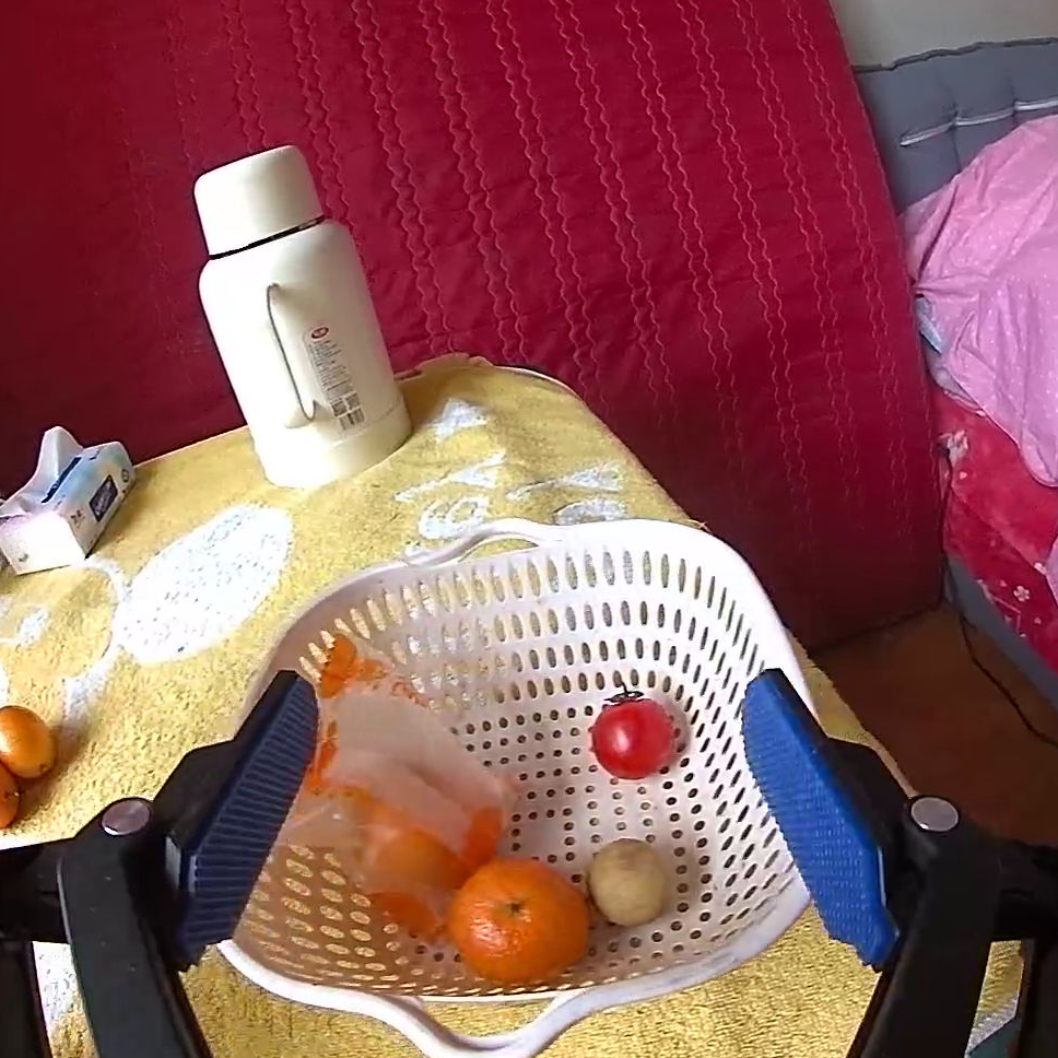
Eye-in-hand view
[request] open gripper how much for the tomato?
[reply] 3.0 cm
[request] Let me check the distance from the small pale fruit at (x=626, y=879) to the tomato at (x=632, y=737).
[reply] 5.5 cm
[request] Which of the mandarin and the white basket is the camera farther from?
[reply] The white basket
